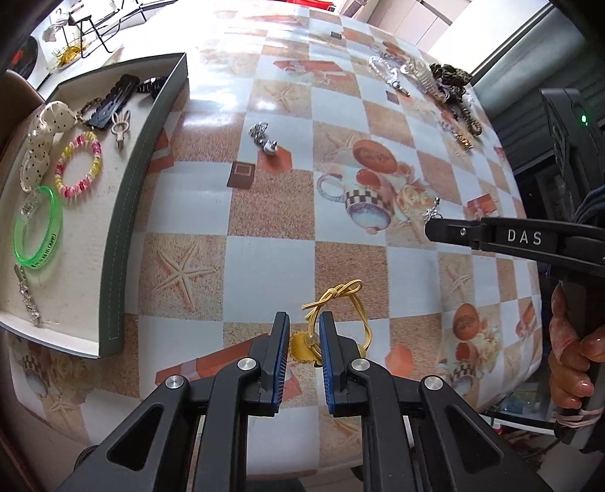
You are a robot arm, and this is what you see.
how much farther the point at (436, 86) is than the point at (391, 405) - 26.3 cm.
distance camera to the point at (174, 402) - 5.3 cm.
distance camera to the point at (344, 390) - 6.8 cm.
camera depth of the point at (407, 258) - 20.1 cm.
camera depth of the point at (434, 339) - 18.7 cm.
